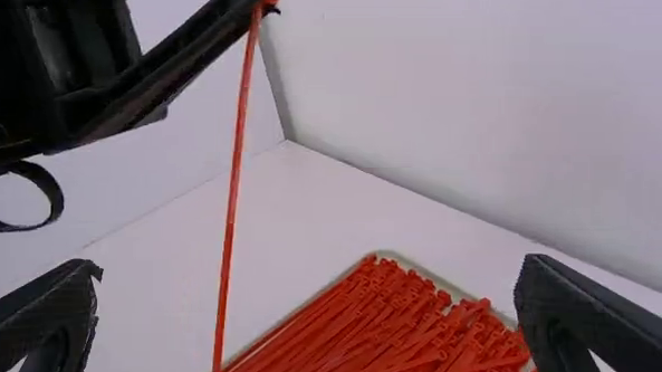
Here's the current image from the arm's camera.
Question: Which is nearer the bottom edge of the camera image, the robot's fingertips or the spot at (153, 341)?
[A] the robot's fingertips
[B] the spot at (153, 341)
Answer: [B] the spot at (153, 341)

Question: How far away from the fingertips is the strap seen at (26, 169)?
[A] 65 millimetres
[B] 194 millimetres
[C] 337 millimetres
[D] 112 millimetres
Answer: [D] 112 millimetres

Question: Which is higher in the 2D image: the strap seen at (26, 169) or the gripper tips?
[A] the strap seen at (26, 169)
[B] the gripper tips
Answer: [A] the strap seen at (26, 169)

